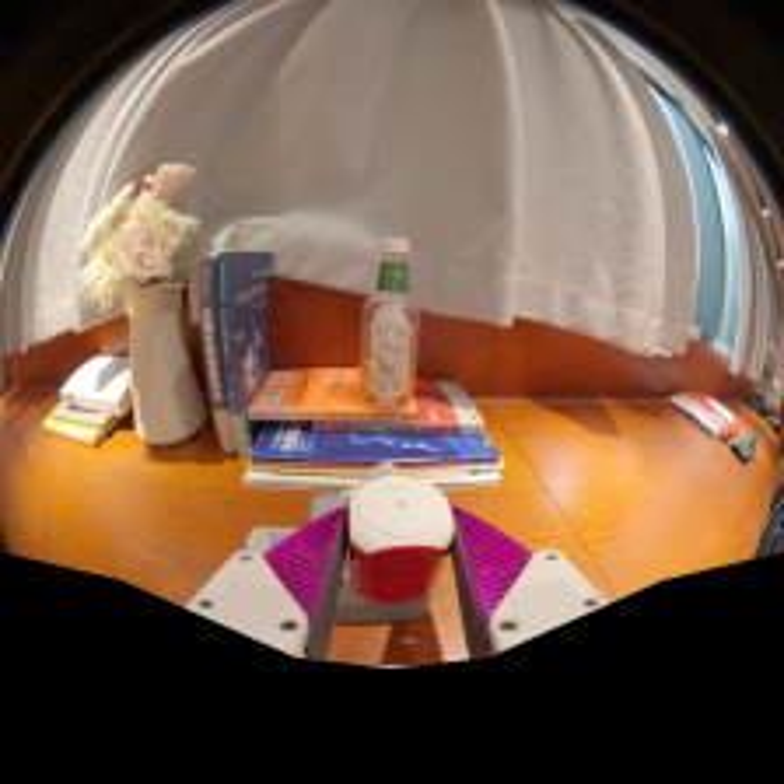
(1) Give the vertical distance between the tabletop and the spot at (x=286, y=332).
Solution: About 11.2 centimeters.
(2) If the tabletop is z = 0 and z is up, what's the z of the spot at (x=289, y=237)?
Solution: About 26.2 centimeters.
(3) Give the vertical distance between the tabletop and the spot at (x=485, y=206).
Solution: About 30.8 centimeters.
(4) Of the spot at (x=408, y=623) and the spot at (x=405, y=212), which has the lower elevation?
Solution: The spot at (x=408, y=623).
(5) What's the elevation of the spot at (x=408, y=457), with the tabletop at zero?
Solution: About 2.4 centimeters.
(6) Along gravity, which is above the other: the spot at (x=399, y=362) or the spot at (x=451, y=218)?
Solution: The spot at (x=451, y=218).
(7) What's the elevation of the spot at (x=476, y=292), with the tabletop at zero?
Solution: About 19.9 centimeters.
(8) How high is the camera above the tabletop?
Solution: About 22.9 centimeters.
